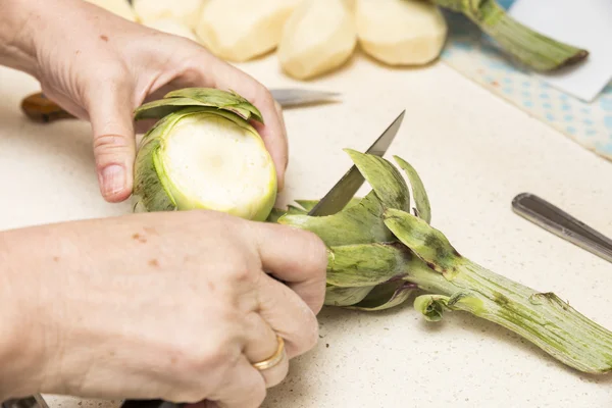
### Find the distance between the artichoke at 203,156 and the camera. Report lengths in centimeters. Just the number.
45.3

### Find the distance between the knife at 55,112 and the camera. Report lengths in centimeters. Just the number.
59.0

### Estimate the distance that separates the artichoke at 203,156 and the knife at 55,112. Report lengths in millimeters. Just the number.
176

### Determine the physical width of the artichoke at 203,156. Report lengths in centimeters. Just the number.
7.5

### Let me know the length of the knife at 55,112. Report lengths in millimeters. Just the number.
195

